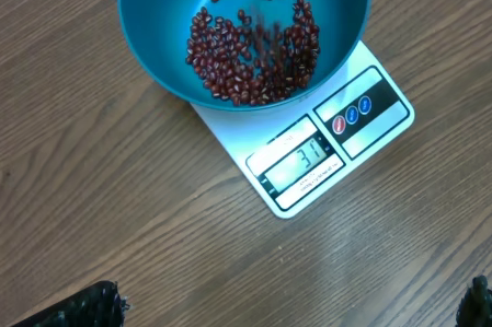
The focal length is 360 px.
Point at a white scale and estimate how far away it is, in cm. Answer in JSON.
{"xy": [298, 143], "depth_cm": 30.3}
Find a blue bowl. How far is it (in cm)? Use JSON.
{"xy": [159, 2], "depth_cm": 26.9}
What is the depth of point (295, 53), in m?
0.291
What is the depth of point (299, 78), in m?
0.286
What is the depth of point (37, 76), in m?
0.333
